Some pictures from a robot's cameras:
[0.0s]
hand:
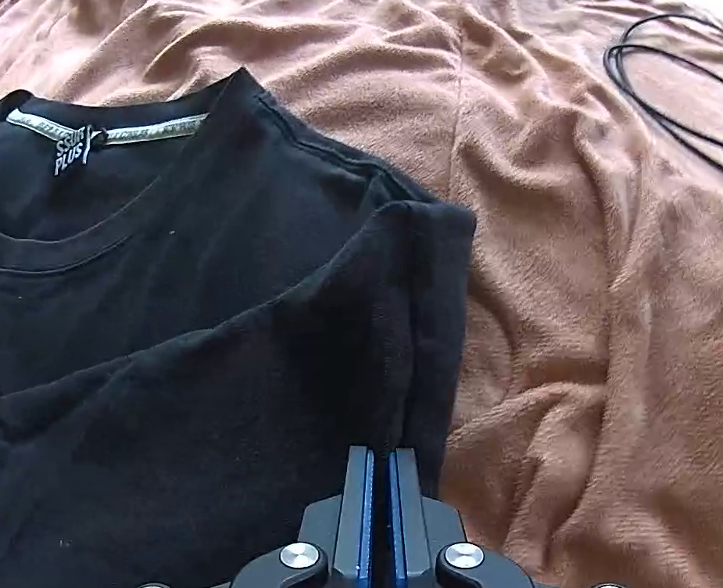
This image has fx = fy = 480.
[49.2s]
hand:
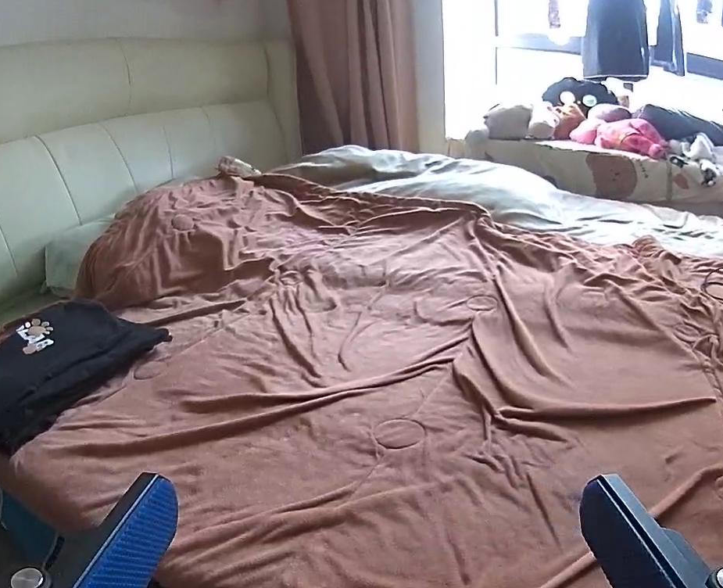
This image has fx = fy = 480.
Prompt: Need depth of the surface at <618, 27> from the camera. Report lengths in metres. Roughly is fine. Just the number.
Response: 1.78

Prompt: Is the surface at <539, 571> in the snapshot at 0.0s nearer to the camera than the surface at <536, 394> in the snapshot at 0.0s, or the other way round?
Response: surface at <539, 571> in the snapshot at 0.0s

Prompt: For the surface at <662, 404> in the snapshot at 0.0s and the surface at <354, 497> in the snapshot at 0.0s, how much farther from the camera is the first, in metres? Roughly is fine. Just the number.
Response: 0.07

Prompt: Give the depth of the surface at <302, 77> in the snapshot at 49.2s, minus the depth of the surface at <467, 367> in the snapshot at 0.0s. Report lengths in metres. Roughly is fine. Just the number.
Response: 1.94

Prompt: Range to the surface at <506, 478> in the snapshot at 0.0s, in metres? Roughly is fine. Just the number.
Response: 0.17

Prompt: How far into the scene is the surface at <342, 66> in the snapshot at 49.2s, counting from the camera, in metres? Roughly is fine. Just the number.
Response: 2.04

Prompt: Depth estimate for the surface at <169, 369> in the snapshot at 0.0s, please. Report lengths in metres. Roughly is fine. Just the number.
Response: 0.18

